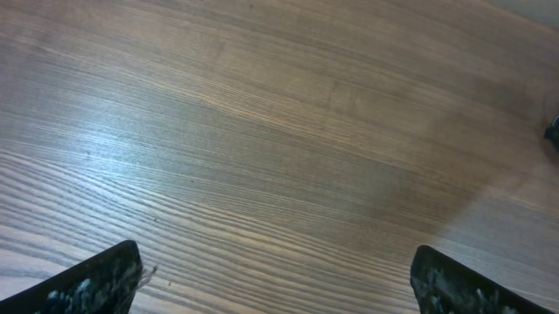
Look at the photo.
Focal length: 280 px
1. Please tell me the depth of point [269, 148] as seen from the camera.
360 millimeters, roughly.
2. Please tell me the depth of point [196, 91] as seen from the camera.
363 millimeters, roughly.
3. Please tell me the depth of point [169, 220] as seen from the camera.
312 millimeters, roughly.
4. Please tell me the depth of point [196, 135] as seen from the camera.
346 millimeters, roughly.
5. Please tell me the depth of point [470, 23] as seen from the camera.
504 millimeters, roughly.
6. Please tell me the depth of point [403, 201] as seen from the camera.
376 millimeters, roughly.
